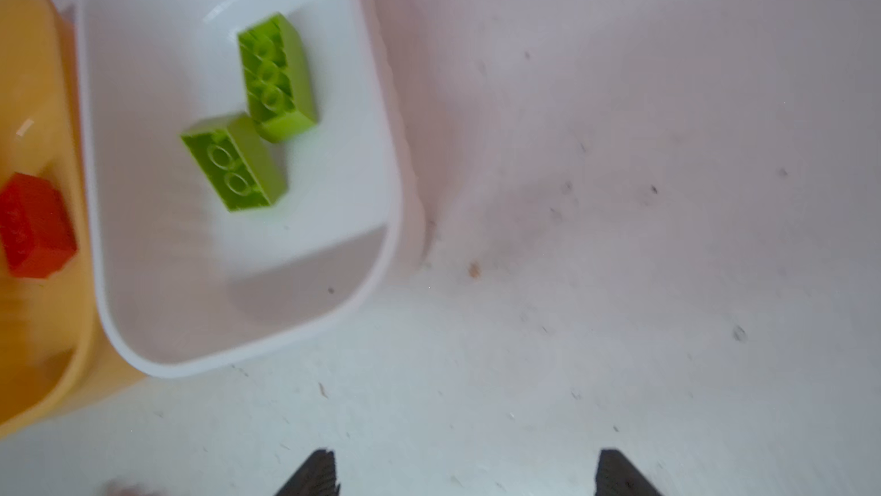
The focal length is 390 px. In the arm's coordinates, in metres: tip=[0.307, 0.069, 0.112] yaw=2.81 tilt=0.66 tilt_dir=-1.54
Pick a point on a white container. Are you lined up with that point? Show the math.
White container: pixel (217, 285)
Going straight down, the gripper lands at: (513, 385)
Offset right in the picture ≈ -0.177 m
Offset up in the picture ≈ 0.050 m
Picture right, in the arm's axes = (cos(yaw), sin(yaw)) = (cos(2.81), sin(2.81)) = (-0.946, 0.326)
Picture up, in the arm's axes = (-sin(yaw), cos(yaw)) = (-0.326, -0.946)
Move = offset right × picture right + offset up × picture up = -0.177 × (-0.946, 0.326) + 0.050 × (-0.326, -0.946) = (0.151, -0.105) m
New position = tip + move = (0.307, 0.069) + (0.151, -0.105) = (0.458, -0.036) m
Length of the move = √(0.151² + (-0.105)²) = 0.184 m
Lined up (within 0.02 m)? 0.184 ≥ 0.02, so no
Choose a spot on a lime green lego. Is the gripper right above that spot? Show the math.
Lime green lego: pixel (271, 48)
Going straight down, the gripper lands at: (513, 385)
Offset right in the picture ≈ -0.139 m
Offset up in the picture ≈ 0.184 m
Picture right, in the arm's axes = (cos(yaw), sin(yaw)) = (cos(2.81), sin(2.81)) = (-0.946, 0.326)
Picture up, in the arm's axes = (-sin(yaw), cos(yaw)) = (-0.326, -0.946)
Move = offset right × picture right + offset up × picture up = -0.139 × (-0.946, 0.326) + 0.184 × (-0.326, -0.946) = (0.072, -0.219) m
New position = tip + move = (0.307, 0.069) + (0.072, -0.219) = (0.379, -0.150) m
Length of the move = √(0.072² + (-0.219)²) = 0.231 m
Lined up (within 0.02 m)? 0.231 ≥ 0.02, so no
